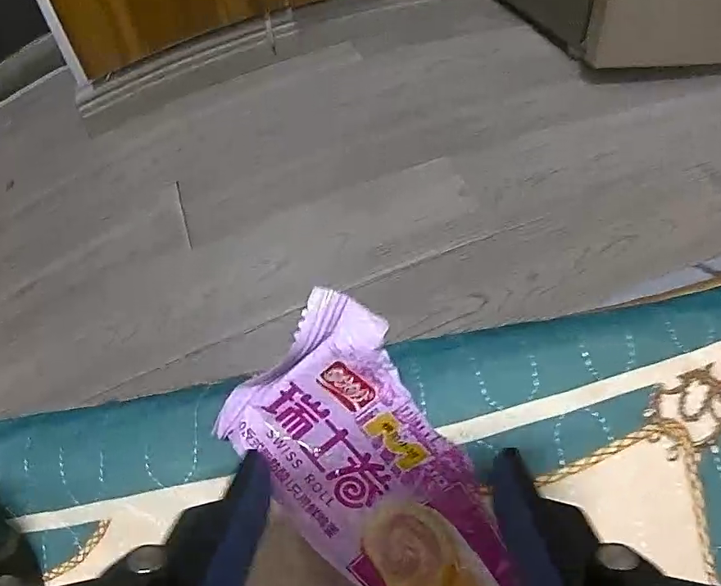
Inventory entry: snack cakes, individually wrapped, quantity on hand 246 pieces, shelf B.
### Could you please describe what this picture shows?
A packaged snack is seen between two dark gripper fingers above a patterned teal and cream mat, with a grey wood-look floor and furniture bases beyond.

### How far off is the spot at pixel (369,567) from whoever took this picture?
11.8cm

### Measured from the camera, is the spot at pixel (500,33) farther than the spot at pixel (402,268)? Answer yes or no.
yes

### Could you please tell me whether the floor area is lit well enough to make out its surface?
Yes, the lighting is bright enough to make out the floor's wood-like grain.

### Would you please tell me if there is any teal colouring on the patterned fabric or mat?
Yes, the patterned fabric or mat has a teal border.

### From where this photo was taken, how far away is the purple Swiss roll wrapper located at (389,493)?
12.5cm

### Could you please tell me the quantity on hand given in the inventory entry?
The quantity on hand is 246 pieces.

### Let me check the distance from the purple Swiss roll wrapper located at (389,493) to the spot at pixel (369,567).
2.1cm

